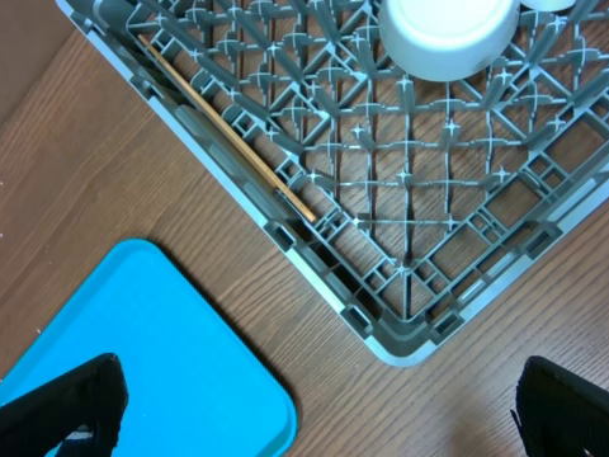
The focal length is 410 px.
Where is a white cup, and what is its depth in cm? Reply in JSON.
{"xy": [447, 31], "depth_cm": 31.3}
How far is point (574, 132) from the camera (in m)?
0.37
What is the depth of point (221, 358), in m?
0.47
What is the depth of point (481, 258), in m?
0.38
